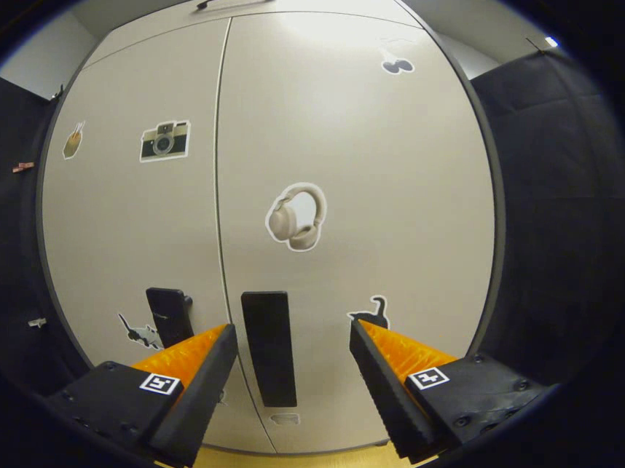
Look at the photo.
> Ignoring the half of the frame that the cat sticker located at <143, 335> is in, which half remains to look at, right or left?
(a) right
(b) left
a
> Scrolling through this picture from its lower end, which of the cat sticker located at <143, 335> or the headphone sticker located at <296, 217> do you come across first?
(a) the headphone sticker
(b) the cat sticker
b
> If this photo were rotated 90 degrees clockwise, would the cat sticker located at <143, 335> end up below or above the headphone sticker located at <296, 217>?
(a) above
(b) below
a
